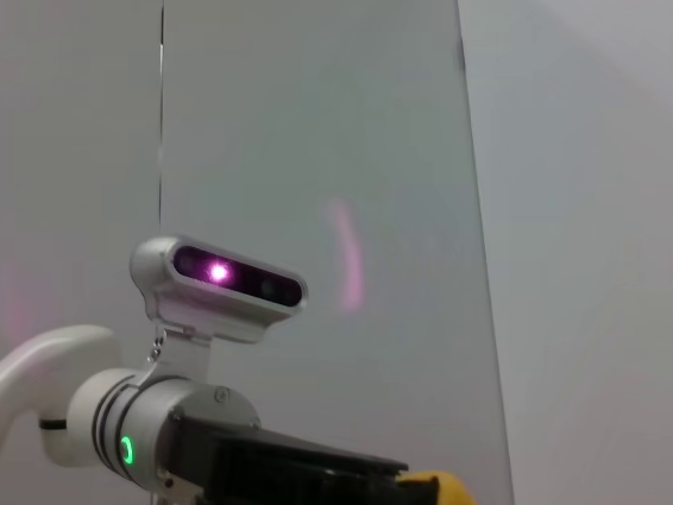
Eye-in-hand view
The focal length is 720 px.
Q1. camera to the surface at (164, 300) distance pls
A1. 41.4 centimeters.

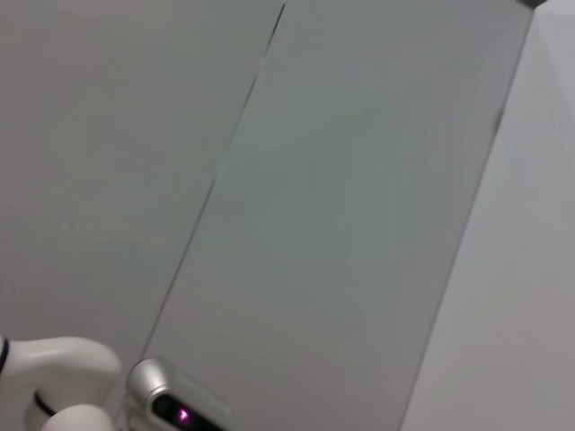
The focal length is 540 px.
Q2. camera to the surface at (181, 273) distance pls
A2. 72.5 centimeters.

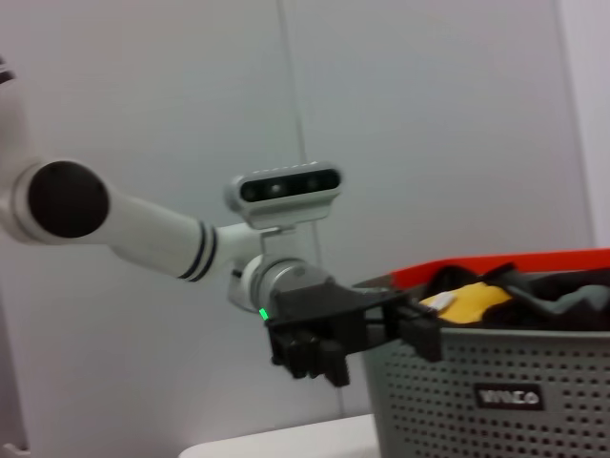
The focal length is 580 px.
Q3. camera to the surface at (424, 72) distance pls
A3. 79.2 centimeters.

